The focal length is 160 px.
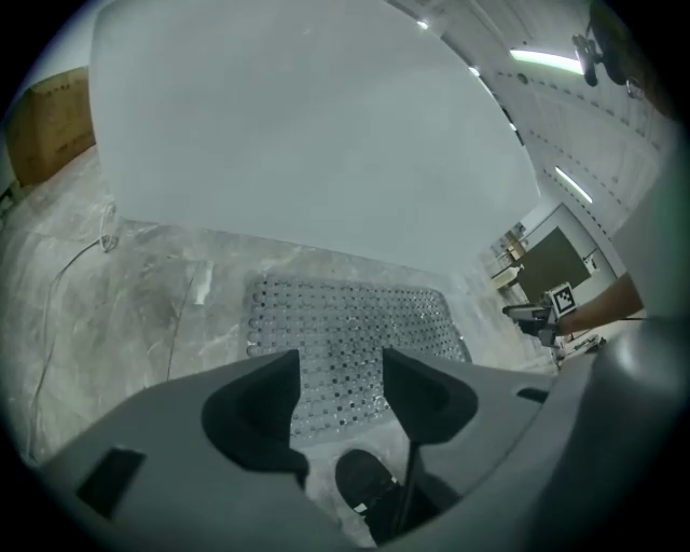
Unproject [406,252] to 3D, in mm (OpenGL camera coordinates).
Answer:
(246, 75, -607)

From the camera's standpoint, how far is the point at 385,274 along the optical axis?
0.59m

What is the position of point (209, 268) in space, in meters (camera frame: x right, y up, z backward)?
(-0.321, 0.008, -0.327)

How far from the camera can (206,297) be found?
0.29m

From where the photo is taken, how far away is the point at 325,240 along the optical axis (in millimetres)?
505

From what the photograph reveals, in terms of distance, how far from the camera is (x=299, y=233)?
465mm

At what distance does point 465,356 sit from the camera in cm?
50.4

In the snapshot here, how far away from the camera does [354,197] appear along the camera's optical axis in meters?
0.40

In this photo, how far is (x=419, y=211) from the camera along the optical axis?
0.46m

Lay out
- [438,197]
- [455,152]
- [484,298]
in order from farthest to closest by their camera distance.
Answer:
[484,298]
[438,197]
[455,152]

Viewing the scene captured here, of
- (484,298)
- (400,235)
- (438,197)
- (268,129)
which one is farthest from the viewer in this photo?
(484,298)

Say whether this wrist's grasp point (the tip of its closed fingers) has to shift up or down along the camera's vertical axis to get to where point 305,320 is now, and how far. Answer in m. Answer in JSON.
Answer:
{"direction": "down", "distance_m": 0.056}

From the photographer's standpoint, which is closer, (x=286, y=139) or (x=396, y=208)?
(x=286, y=139)

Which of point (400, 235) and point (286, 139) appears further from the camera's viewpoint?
point (400, 235)

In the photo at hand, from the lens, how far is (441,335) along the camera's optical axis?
1.675 feet

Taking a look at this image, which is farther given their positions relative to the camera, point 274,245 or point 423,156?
point 274,245

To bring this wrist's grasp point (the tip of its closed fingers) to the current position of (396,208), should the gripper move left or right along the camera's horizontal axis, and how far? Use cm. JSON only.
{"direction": "right", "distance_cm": 14.4}

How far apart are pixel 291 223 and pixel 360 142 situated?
26.8cm

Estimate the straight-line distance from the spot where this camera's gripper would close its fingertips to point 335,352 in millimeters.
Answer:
259

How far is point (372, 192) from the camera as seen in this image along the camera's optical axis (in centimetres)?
39.2

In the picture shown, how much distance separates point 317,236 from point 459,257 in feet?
2.18

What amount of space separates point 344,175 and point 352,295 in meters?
0.31

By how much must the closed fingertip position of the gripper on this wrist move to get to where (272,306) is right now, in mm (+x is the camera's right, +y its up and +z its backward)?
(-164, -22, -226)

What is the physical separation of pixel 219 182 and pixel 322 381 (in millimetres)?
488

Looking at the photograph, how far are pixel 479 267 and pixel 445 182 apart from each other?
3.946 ft

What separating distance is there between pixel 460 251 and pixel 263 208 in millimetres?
794

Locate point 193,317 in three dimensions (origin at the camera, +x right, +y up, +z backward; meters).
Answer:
(-0.295, -0.089, -0.248)
